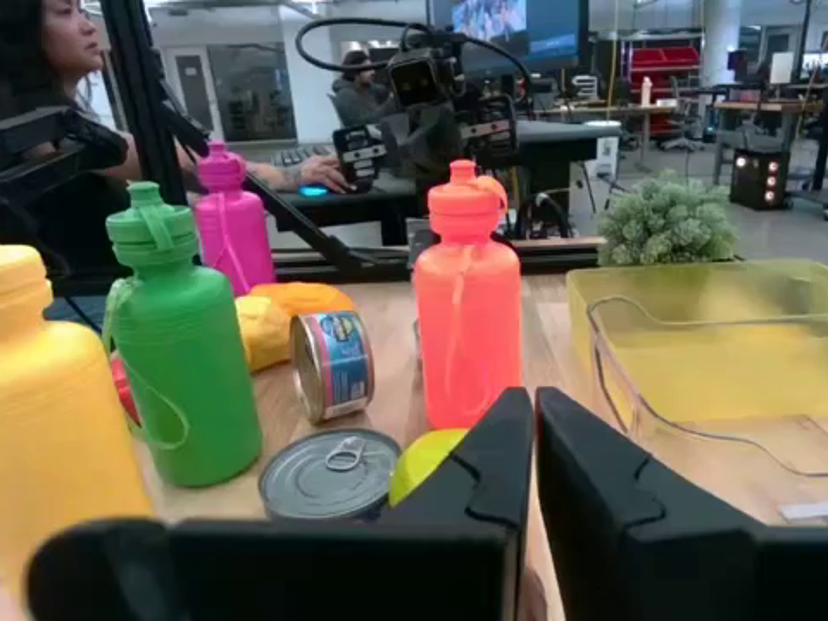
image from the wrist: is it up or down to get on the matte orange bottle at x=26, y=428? Down.
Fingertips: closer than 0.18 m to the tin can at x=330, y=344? No.
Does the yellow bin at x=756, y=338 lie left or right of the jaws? Right.
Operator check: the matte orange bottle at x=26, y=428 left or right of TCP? Left.
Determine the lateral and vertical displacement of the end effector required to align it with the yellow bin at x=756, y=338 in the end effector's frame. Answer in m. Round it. Right by 0.19 m, down by 0.10 m.
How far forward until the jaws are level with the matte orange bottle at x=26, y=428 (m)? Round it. Around 0.12 m.
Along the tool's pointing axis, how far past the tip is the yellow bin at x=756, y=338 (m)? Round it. Around 0.27 m.
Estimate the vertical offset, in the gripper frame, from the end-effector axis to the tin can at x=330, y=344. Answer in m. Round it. Down by 0.11 m.
